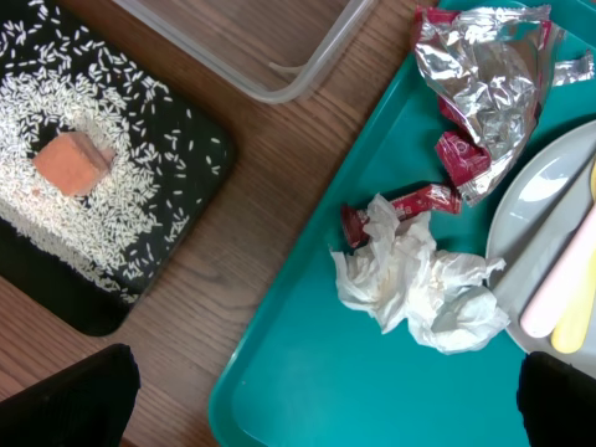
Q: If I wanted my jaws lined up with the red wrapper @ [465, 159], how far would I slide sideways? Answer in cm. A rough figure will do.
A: right 8 cm
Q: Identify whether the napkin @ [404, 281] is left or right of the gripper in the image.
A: right
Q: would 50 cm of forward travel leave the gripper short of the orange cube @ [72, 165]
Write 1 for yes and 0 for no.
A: 0
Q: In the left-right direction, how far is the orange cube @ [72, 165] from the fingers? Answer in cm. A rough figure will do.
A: left 18 cm
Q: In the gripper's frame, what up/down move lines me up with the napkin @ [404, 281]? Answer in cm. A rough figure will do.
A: down 7 cm
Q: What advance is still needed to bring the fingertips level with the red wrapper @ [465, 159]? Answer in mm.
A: 167 mm
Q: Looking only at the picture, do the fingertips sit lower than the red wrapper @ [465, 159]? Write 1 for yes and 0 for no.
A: 1
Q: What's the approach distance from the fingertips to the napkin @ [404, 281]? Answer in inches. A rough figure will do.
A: 5 in
